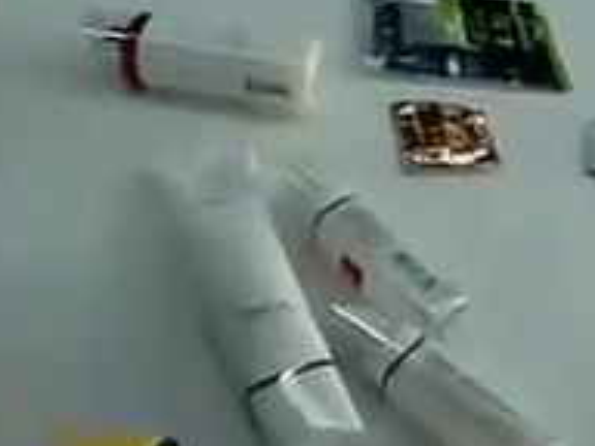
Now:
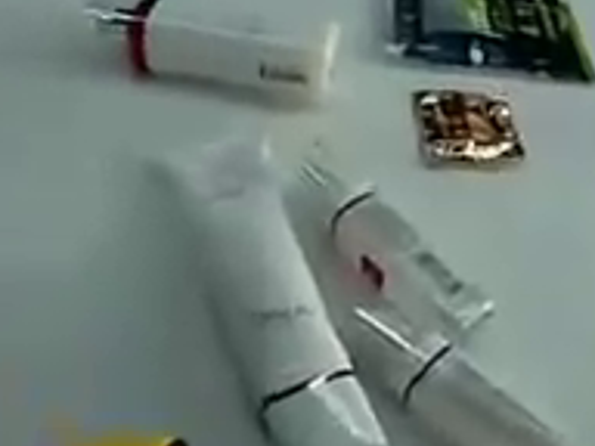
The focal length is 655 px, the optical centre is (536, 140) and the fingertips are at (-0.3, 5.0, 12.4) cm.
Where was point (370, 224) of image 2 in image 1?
[349, 227]
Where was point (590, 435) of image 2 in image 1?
[558, 422]
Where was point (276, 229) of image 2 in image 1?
[260, 233]
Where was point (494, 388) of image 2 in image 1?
[464, 376]
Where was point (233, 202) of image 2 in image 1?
[221, 209]
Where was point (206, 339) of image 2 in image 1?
[195, 335]
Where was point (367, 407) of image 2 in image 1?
[345, 394]
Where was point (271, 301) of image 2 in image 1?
[255, 299]
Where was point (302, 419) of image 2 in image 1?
[284, 407]
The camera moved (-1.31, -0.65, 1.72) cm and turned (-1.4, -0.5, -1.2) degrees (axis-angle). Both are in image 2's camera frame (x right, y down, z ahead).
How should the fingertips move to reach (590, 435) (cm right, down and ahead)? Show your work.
Same point in image 1: (558, 422)
Lens distortion: too large to triangulate
Estimated depth ≈ 28.1 cm
Right of the camera ≈ 2.5 cm
Down from the camera ≈ 13.7 cm
Offset = (right, down, depth) - fingertips = (2.5, 13.7, 28.1) - (-0.3, 5.0, 12.4) = (2.8, 8.7, 15.7) cm
Between the fingers? no
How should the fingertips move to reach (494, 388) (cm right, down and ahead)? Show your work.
Same point in image 1: (464, 376)
Lens distortion: significant, but it mostly cancels in the depth
With the camera's turn undone = (464, 376) rotated by (1.4, 0.5, 1.2) degrees = (466, 356)
Disparity in y = 356 - 388 = -32 px
Pixels from centre = 356 - 140 = 216 px
Depth = (focal length · move down - pixels from centre · move ahead) / disparity = (655 · (-0.65) - 216 · 1.72) / (-32) = (-425.75 - 371.52) / (-32) = -797.27 / (-32) = 24.9 cm
Right of the camera ≈ -1.7 cm
Down from the camera ≈ 10.0 cm
Offset = (right, down, depth) - fingertips = (-1.7, 10.0, 24.9) - (-0.3, 5.0, 12.4) = (-1.4, 5.0, 12.5) cm
Between the fingers? no
